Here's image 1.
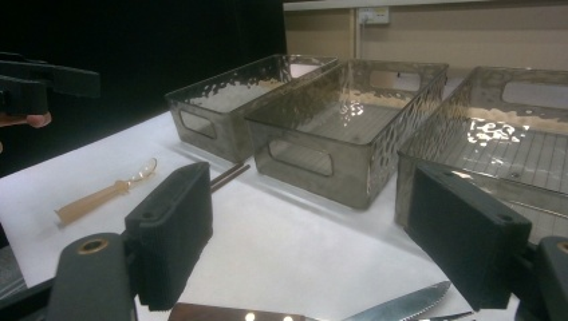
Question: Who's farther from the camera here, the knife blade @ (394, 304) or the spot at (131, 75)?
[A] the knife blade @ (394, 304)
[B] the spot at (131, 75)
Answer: [B]

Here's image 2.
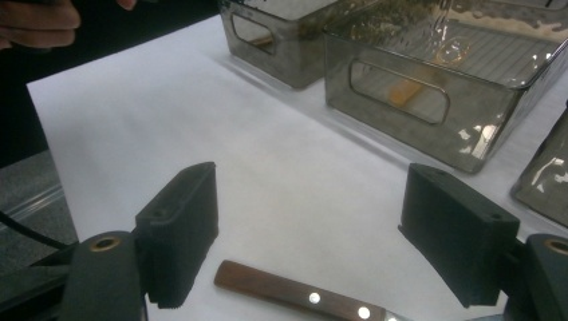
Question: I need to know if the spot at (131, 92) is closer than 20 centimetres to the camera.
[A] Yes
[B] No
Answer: [B]

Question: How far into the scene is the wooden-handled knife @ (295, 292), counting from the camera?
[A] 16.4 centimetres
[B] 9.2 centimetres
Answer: [A]

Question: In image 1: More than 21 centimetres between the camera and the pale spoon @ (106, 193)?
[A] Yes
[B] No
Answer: [A]

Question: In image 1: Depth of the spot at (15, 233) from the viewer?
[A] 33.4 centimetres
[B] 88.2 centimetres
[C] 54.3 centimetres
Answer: [A]

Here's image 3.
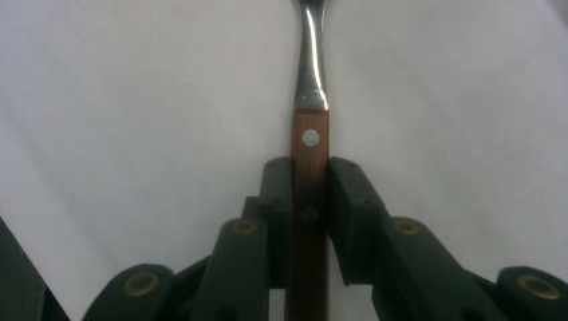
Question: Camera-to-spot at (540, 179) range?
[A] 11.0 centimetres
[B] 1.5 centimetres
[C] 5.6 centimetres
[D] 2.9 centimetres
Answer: [A]

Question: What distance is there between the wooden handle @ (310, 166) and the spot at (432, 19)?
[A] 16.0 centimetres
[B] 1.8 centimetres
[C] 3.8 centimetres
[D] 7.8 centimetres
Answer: [D]

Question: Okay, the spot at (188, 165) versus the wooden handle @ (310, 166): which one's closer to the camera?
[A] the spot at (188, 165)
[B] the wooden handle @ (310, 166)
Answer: [B]

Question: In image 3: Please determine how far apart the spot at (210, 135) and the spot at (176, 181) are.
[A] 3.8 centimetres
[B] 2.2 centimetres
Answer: [B]

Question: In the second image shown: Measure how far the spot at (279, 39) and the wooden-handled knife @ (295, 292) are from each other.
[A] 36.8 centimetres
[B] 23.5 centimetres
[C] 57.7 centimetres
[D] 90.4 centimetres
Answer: [B]

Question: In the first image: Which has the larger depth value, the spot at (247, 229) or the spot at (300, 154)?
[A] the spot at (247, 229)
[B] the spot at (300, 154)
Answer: [B]

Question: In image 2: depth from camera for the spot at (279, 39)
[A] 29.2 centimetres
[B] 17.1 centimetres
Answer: [A]

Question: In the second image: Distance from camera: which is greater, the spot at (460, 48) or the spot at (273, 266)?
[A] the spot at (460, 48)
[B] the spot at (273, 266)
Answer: [A]

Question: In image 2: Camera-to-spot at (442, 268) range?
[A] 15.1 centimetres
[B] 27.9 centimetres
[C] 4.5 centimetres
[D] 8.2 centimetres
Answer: [D]

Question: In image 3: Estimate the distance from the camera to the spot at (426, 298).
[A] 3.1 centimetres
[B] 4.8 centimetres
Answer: [B]

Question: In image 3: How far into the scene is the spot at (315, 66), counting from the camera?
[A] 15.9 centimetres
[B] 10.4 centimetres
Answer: [B]

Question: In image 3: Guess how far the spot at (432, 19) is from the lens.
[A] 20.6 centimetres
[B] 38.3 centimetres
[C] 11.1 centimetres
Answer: [C]

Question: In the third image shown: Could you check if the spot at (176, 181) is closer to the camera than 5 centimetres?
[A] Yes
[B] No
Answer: [B]

